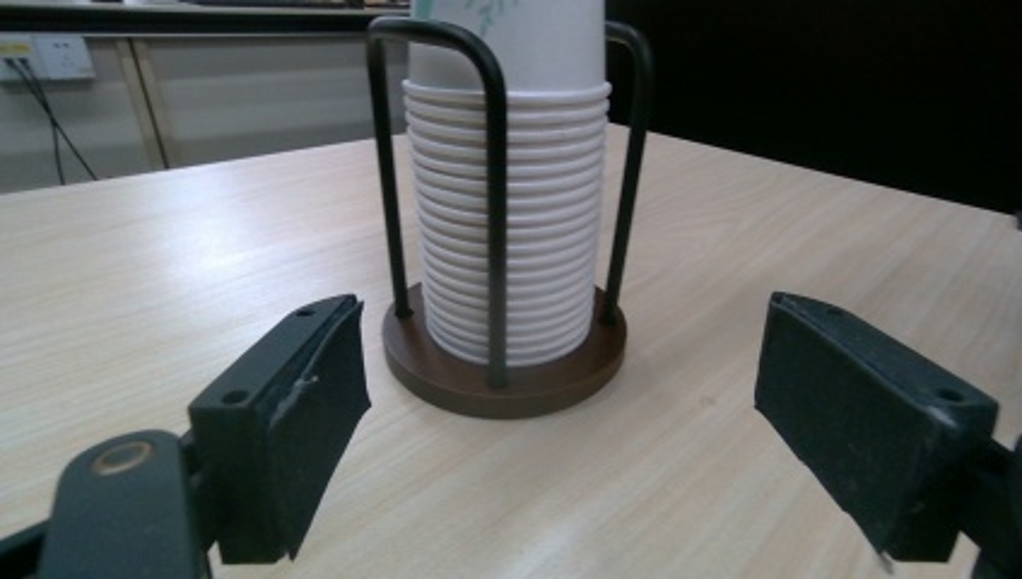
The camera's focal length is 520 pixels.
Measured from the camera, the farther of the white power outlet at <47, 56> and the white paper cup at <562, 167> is the white power outlet.
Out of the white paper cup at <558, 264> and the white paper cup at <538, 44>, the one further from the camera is the white paper cup at <558, 264>.
